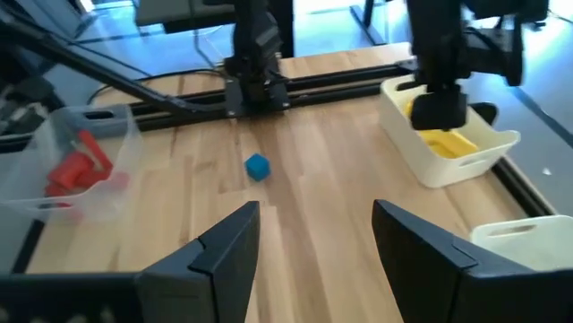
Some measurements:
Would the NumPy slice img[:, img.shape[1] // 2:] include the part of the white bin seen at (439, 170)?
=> yes
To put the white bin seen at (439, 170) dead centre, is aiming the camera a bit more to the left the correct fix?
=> no
